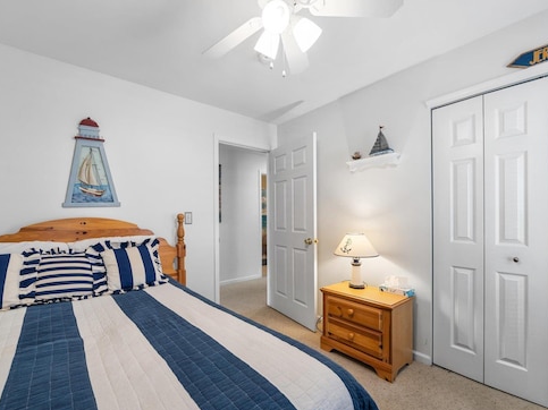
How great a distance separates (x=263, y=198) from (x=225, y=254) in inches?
52.7

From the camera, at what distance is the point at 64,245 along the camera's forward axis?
181 centimetres

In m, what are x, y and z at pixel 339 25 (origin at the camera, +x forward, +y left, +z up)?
(1.83, -0.40, 1.15)

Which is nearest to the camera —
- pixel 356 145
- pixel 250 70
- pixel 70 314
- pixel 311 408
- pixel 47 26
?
pixel 311 408

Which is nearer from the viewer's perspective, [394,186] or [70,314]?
[70,314]

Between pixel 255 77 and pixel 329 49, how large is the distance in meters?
0.69

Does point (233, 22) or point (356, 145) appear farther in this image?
point (356, 145)

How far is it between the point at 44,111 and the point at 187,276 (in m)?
1.92

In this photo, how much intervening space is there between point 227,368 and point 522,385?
6.90 feet

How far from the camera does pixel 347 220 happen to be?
2839 mm

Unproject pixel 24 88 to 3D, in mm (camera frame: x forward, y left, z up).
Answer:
(1880, 1911, 886)

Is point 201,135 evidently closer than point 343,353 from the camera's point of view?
No

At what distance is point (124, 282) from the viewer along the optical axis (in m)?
1.72

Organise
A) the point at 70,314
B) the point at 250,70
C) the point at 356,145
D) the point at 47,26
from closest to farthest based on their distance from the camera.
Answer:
1. the point at 70,314
2. the point at 47,26
3. the point at 250,70
4. the point at 356,145

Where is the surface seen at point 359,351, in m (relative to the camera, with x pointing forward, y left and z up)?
(2.19, -0.66, -1.18)

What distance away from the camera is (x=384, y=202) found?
8.39 feet

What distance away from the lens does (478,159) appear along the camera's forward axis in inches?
82.6

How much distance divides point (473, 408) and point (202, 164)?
2.91 m

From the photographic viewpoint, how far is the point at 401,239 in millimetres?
2446

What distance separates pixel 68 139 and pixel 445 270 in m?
3.19

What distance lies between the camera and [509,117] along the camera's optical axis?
199 cm

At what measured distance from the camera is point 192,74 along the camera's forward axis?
7.67ft

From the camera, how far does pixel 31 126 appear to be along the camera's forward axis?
190 centimetres
